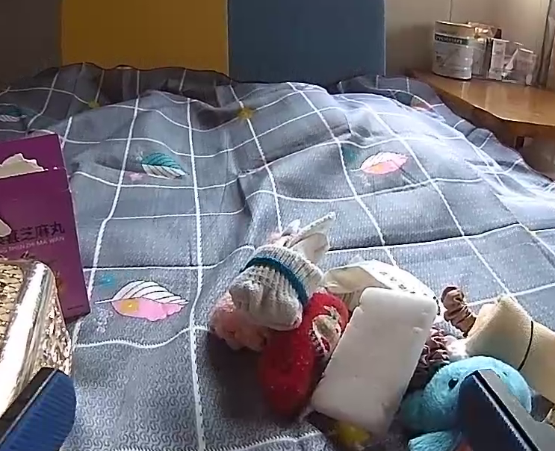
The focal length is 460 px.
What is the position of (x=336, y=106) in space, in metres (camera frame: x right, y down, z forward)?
(0.096, -0.194, 0.729)

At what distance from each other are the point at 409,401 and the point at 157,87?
0.824m

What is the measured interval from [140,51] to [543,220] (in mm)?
854

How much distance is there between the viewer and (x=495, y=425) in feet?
0.290

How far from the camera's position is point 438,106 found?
109.2 centimetres

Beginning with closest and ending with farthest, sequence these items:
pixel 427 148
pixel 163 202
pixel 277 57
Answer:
pixel 163 202, pixel 427 148, pixel 277 57

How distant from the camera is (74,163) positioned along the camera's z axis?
0.593 m

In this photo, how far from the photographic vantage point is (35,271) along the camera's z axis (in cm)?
25.3

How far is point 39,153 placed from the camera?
315 mm

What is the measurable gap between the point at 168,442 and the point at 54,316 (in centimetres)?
10.8

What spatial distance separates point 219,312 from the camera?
1.117ft

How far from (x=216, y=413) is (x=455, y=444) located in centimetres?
15.7

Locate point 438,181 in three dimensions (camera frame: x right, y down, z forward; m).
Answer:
(0.213, -0.059, 0.582)

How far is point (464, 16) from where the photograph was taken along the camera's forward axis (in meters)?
1.313

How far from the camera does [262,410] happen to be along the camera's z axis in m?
0.296

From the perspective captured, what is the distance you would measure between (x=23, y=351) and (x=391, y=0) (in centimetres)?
138.1

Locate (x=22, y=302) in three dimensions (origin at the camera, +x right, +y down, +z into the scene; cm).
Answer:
(-14.3, 4.2, 22.7)

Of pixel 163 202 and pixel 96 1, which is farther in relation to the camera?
pixel 96 1

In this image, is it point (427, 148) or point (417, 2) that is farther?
point (417, 2)

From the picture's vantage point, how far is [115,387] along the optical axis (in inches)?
11.85

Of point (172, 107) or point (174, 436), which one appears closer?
point (174, 436)

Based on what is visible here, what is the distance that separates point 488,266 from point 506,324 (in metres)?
0.177

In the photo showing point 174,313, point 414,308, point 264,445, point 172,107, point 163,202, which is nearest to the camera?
point 264,445
